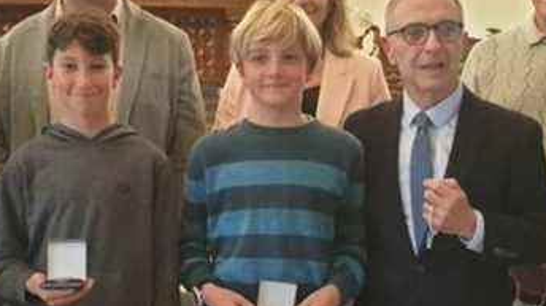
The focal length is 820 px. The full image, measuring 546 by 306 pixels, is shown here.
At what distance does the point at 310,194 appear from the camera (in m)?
1.57

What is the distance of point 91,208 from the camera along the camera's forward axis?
155 centimetres

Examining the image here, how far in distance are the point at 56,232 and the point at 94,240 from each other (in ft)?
0.25

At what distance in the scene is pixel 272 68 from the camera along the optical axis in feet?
5.17

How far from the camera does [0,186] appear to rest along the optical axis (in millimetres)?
1584

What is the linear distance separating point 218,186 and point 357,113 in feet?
1.17

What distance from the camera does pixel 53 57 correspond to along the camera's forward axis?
5.31 ft

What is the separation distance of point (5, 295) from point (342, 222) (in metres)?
0.66

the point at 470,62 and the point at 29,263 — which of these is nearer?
the point at 29,263

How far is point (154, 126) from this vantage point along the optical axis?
2087mm

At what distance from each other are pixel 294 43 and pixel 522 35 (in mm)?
765

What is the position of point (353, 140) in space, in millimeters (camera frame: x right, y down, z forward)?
(156, -25, 1641)

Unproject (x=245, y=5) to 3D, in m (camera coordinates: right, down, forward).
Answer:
(-0.14, -0.70, 3.92)

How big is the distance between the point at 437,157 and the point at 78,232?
712mm

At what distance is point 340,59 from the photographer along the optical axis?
210cm

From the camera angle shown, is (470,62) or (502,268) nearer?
(502,268)

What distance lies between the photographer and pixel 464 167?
5.24 feet

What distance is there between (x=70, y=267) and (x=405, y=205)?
2.15 ft

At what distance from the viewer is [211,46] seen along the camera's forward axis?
407cm

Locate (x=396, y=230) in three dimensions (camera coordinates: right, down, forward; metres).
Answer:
(0.24, 0.15, 1.62)

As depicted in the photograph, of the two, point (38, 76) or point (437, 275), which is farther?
point (38, 76)
